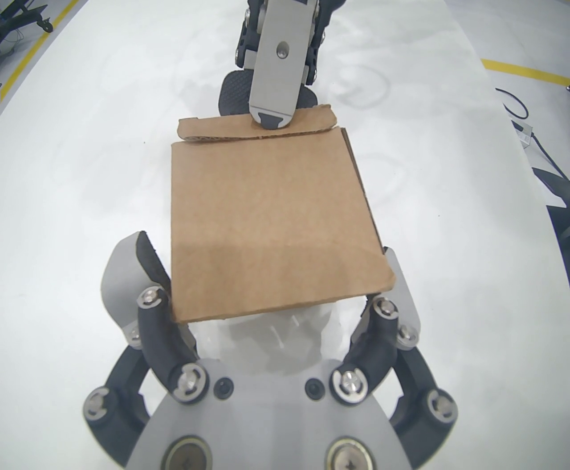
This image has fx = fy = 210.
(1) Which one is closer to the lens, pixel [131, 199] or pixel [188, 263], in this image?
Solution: Pixel [188, 263].
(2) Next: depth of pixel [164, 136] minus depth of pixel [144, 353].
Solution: About 0.13 metres.
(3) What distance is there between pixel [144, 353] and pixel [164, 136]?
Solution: About 0.20 metres.
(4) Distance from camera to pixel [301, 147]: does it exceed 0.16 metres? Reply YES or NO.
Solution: NO.
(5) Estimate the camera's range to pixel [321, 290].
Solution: About 0.08 metres.
